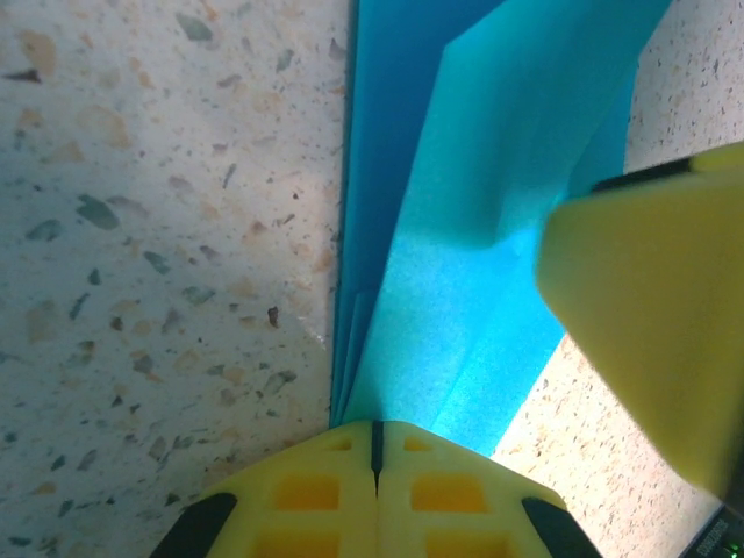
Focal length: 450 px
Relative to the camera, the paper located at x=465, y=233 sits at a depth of 4 inches.
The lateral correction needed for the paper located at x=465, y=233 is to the right.
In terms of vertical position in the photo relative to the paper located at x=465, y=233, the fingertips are further down.
